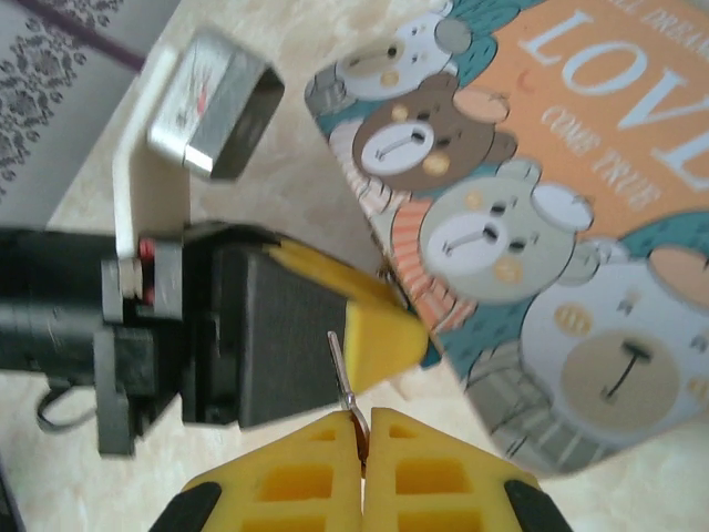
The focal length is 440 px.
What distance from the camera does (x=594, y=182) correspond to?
12.8 centimetres

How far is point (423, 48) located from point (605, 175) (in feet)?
0.299

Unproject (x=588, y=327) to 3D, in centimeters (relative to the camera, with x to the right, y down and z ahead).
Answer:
(6.0, 1.5, 11.2)

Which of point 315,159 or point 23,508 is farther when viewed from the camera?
point 23,508

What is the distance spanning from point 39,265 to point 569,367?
0.169 m

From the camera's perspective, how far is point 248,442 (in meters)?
0.266

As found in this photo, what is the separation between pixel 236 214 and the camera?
0.348m

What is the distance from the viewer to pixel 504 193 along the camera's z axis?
135mm

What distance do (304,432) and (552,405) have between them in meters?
0.066

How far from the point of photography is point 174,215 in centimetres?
16.3

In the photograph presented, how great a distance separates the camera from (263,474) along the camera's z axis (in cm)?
6.8

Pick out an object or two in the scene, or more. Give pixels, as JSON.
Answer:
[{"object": "thin silver key", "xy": [339, 364]}]

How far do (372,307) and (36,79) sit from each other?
62.9 centimetres

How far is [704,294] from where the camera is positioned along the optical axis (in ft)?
0.352

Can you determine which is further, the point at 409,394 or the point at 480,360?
the point at 409,394

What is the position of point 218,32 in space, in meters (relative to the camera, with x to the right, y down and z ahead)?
(-0.042, -0.073, 0.133)

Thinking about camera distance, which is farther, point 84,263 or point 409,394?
point 409,394

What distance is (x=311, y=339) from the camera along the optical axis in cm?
13.9
